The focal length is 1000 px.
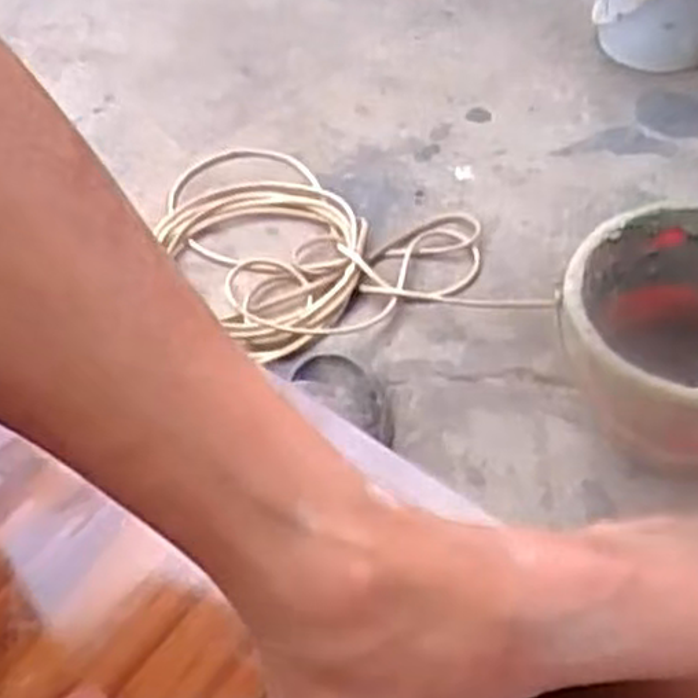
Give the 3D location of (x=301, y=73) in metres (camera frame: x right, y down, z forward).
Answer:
(-0.070, -0.406, 1.456)

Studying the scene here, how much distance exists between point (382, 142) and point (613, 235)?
47.5 cm

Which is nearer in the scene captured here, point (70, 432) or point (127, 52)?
point (70, 432)

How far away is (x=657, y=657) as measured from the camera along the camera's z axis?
14.99 inches

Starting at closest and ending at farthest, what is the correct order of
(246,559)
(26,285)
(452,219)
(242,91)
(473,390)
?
(26,285)
(246,559)
(473,390)
(452,219)
(242,91)

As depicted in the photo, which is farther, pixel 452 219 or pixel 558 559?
pixel 452 219

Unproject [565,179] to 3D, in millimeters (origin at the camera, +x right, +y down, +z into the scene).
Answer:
(266, -208, 1222)

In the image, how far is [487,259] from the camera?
46.56 inches

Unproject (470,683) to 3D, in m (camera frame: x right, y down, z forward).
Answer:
(0.044, 0.121, 0.377)

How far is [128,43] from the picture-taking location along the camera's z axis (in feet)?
5.127

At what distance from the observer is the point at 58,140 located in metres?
0.336

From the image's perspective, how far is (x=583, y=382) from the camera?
1.040 m

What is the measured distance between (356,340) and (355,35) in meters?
0.620

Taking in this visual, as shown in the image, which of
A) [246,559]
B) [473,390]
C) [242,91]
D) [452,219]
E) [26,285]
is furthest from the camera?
[242,91]

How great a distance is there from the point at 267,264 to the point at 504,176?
1.075 feet

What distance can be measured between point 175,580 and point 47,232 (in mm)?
211

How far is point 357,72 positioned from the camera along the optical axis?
1414 mm

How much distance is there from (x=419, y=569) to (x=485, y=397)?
68.5cm

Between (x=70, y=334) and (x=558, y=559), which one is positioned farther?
(x=558, y=559)

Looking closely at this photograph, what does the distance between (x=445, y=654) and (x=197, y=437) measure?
12.0 centimetres

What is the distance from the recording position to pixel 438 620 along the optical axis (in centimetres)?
36.9

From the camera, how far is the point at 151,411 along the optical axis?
345 millimetres

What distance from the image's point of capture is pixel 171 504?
0.363 meters
